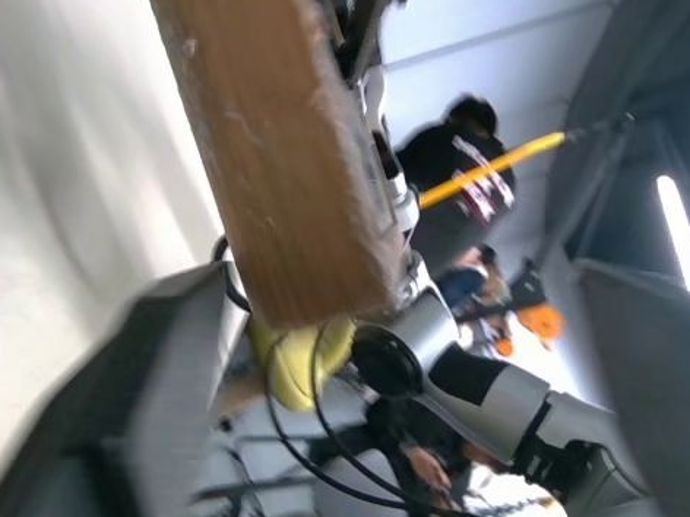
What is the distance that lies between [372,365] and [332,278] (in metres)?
0.367

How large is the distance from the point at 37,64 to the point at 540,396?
0.398 meters

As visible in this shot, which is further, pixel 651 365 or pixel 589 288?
pixel 589 288

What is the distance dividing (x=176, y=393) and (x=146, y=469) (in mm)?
13

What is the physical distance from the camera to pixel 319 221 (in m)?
0.112

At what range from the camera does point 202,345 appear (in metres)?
0.092

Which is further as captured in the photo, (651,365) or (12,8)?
(12,8)

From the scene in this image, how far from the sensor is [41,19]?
0.303m

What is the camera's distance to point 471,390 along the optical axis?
0.459m

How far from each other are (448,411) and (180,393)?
419 millimetres

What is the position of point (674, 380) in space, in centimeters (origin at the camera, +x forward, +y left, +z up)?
(7.7, -4.5, -1.7)

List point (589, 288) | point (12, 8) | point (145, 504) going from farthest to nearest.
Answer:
point (12, 8), point (589, 288), point (145, 504)

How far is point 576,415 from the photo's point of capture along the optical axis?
1.398 ft

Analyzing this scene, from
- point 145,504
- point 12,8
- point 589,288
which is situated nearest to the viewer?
point 145,504

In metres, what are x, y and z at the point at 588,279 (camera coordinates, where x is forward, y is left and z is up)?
(0.104, -0.044, -0.004)

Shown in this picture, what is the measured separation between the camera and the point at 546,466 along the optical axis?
0.431m

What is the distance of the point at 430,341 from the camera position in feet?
1.549

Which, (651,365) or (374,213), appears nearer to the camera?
(651,365)

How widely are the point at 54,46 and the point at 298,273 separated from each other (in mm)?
270

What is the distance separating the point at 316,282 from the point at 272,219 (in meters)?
0.015

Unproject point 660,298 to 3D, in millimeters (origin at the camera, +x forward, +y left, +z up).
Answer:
(84, -47, -6)

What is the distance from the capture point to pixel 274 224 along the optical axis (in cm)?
11.2

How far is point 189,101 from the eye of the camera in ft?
0.361
